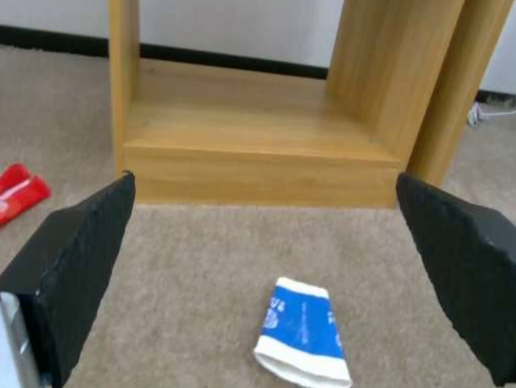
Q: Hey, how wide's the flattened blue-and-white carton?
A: 4.5 inches.
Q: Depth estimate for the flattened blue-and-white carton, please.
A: 17.7 inches.
